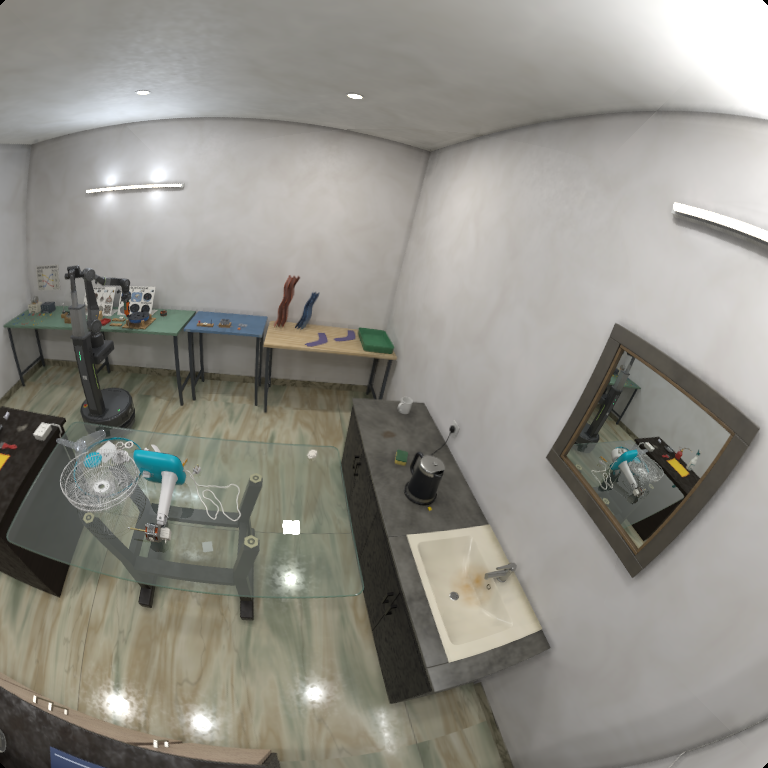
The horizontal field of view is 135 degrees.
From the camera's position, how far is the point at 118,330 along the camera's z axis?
225.6cm

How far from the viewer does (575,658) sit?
78.9 cm

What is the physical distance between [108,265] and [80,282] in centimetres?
47.4

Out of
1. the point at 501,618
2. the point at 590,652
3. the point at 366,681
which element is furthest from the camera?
the point at 366,681

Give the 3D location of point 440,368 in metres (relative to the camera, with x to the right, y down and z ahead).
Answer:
(0.394, -0.108, 2.243)

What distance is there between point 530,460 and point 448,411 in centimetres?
82.1

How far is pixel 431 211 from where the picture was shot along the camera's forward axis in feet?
8.356

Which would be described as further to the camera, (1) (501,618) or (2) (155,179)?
(2) (155,179)

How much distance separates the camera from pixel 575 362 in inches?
43.81

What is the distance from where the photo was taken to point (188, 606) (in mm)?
1351

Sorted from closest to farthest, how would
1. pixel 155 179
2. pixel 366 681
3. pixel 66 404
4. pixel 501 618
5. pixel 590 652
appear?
1. pixel 590 652
2. pixel 501 618
3. pixel 366 681
4. pixel 155 179
5. pixel 66 404

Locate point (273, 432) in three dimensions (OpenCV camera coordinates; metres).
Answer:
(-1.037, 0.455, 2.912)

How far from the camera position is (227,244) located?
2.686m

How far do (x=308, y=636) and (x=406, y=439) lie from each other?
136.8cm

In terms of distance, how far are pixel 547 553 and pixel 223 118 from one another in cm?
390.4

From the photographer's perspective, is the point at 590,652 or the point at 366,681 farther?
the point at 366,681

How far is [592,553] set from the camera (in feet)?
2.939

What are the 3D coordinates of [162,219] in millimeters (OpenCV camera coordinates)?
(-2149, -1596, 2360)

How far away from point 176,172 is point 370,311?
2.507m

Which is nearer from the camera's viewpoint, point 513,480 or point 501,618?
point 501,618

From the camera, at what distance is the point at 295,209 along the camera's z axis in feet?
8.777

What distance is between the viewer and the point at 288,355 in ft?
11.338

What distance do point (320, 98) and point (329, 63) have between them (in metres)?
0.657
